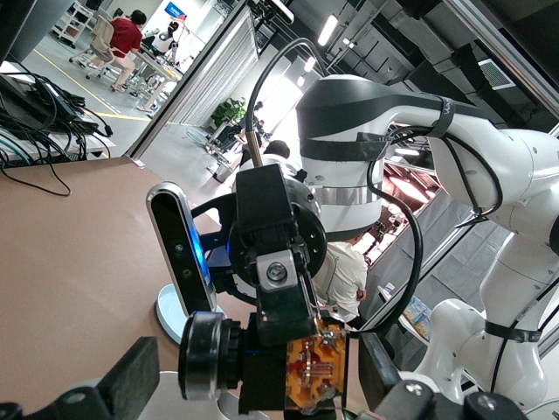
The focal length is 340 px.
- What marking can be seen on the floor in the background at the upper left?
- A yellow line
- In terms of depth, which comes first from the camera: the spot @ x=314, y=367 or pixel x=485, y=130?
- the spot @ x=314, y=367
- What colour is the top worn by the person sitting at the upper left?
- The person's top is red.
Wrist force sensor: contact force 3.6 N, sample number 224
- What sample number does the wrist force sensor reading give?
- Sample number 224
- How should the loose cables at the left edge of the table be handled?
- Gather them gently without tugging, so no connectors are pulled loose.
